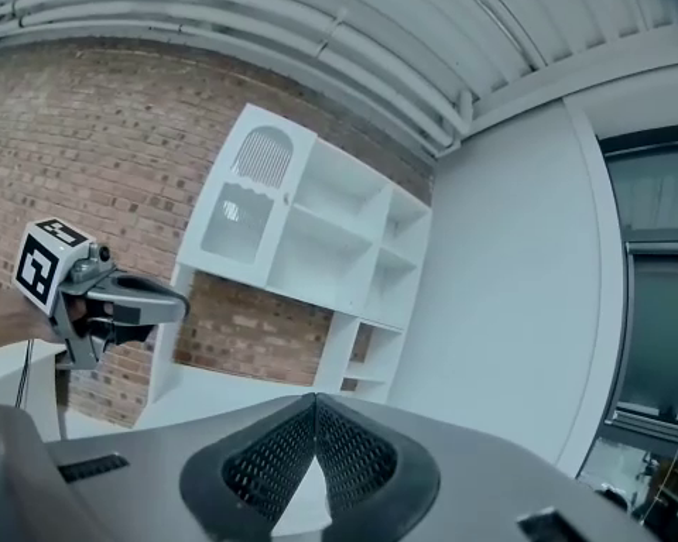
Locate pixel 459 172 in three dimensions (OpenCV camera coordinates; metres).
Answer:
(0.862, -0.708, 1.392)

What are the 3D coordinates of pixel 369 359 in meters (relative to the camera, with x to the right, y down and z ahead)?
(0.172, 0.479, 1.108)

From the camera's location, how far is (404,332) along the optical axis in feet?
3.29

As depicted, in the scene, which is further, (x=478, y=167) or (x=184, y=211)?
(x=478, y=167)

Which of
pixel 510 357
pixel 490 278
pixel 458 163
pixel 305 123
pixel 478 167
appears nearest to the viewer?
pixel 510 357

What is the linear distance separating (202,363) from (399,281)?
107.4 centimetres

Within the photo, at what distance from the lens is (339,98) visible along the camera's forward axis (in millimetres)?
1255

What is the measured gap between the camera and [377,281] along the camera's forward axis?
3.882 ft

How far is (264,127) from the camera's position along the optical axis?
0.71 metres

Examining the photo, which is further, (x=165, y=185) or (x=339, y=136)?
(x=339, y=136)

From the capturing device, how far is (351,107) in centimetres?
129.1

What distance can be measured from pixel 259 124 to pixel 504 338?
1363mm

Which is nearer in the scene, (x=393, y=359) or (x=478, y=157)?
(x=393, y=359)

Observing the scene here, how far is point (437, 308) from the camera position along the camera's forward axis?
1.22m

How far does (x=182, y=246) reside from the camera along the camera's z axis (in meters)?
0.58

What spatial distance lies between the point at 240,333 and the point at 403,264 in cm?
88.1

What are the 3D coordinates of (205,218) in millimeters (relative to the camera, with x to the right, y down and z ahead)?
(-426, -180, 613)

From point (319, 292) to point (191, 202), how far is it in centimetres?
75.8

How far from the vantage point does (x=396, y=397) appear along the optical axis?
3.938ft

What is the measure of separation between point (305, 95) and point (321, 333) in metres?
1.45

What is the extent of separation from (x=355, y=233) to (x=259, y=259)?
41.0 cm

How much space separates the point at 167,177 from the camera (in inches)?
31.54

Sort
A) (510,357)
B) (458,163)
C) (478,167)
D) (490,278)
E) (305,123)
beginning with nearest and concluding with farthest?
(510,357) < (490,278) < (305,123) < (478,167) < (458,163)
